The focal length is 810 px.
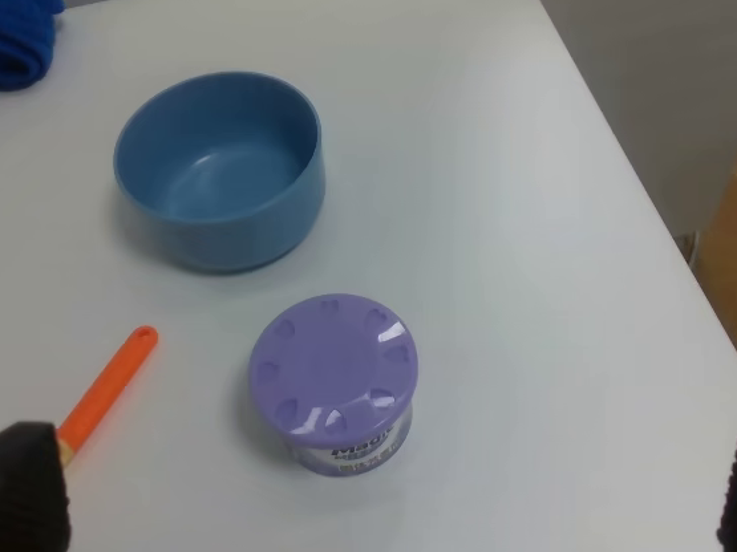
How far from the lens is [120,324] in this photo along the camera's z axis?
450mm

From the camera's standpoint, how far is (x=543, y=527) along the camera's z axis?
1.206 feet

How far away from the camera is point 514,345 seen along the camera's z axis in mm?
426

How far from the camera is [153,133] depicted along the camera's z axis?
0.470 metres

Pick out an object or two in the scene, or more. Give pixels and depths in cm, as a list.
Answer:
- purple-lidded tin (337, 380): 35.5 cm
- blue bowl (221, 166): 49.9 cm

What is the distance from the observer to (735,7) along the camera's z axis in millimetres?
798

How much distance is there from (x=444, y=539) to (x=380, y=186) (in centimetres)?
22.0

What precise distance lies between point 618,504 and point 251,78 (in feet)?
1.002

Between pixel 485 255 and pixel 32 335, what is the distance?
0.255 m

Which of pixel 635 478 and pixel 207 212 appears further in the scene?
pixel 207 212

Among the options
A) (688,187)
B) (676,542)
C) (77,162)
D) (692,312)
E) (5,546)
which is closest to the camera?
(5,546)

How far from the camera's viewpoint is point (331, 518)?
37.7 cm

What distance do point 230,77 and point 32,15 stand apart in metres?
0.170

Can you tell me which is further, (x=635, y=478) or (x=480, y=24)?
(x=480, y=24)

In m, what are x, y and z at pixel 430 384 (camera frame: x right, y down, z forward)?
(0.032, 0.056, 0.415)

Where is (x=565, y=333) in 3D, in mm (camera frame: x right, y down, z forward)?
(104, 31, 428)

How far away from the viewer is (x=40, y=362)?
0.439m

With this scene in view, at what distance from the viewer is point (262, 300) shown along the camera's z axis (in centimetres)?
45.3
